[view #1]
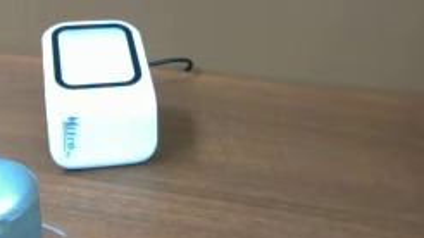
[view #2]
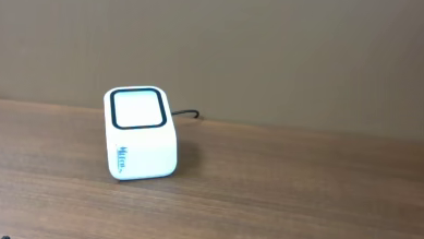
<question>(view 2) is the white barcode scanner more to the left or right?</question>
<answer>left</answer>
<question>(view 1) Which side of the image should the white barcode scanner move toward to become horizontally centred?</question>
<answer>right</answer>
